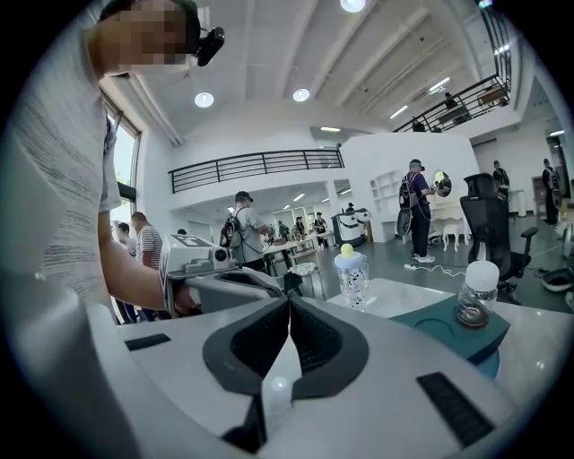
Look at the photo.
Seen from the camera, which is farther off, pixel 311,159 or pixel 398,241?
pixel 311,159
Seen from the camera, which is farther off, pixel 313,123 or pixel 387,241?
pixel 313,123
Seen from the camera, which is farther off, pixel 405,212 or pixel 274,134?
pixel 274,134
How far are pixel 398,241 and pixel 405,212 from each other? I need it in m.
1.92 m
